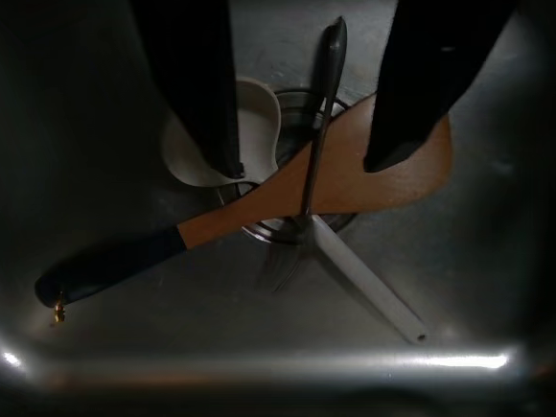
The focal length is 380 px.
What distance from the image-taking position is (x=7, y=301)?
0.856 ft

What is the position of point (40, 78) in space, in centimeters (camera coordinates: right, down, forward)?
(-14.0, -7.7, 22.1)

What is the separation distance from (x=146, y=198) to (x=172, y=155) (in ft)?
0.16

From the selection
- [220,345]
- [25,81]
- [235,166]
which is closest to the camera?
[235,166]

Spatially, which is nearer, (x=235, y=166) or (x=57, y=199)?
(x=235, y=166)

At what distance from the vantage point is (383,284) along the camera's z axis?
0.26 meters

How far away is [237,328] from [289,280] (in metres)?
0.06

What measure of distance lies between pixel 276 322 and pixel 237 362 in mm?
47

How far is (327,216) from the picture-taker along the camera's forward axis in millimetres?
256

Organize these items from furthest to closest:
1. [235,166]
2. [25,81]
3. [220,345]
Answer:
[220,345]
[25,81]
[235,166]

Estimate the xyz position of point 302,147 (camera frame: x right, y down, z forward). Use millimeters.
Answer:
(15, -38, 240)

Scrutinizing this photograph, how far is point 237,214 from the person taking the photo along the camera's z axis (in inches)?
9.65

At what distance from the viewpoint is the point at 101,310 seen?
267mm

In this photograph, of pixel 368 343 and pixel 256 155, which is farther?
pixel 368 343

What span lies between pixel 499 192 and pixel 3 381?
0.37 m

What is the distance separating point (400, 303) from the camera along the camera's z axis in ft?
0.86

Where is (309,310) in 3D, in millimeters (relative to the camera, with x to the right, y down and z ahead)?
(22, 72, 268)

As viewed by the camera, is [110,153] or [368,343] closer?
[110,153]

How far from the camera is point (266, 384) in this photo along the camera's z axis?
0.918 feet

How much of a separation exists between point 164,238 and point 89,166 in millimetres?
65

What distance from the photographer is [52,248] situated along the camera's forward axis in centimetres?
25.5

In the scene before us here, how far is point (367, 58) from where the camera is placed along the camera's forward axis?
23.3 centimetres

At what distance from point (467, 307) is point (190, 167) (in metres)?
0.22
